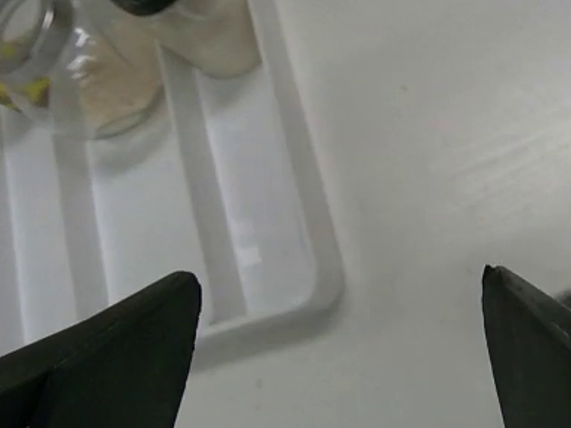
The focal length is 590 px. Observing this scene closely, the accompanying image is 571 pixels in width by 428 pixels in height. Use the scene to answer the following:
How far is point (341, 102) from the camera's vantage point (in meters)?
0.373

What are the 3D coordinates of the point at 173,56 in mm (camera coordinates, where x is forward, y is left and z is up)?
(403, 74, 106)

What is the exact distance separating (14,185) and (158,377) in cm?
40.5

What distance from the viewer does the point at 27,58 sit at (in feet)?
1.134

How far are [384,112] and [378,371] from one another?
15.6 centimetres

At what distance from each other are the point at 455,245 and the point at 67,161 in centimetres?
29.9

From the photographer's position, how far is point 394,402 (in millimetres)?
322

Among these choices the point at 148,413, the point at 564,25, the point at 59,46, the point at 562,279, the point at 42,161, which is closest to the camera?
the point at 148,413

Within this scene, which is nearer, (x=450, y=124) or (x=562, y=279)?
(x=562, y=279)

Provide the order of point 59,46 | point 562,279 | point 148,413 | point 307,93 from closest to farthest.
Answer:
point 148,413
point 562,279
point 59,46
point 307,93

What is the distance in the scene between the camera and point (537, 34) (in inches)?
12.81

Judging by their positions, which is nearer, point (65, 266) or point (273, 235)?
point (273, 235)

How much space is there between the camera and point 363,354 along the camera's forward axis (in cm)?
33.5

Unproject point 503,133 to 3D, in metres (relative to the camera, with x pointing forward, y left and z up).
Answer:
(0.324, -0.126, 0.046)

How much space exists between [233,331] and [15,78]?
19.2 centimetres

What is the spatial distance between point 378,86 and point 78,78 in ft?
0.609

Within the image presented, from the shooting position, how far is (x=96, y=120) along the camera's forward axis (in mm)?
414

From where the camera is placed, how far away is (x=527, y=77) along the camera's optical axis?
32.4 cm

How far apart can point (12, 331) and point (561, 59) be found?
414 millimetres

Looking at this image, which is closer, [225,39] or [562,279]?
[562,279]

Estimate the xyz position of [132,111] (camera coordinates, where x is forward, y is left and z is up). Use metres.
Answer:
(0.414, 0.104, 0.070)

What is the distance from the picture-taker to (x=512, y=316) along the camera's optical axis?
0.115 metres

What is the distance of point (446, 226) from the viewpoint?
1.077 ft
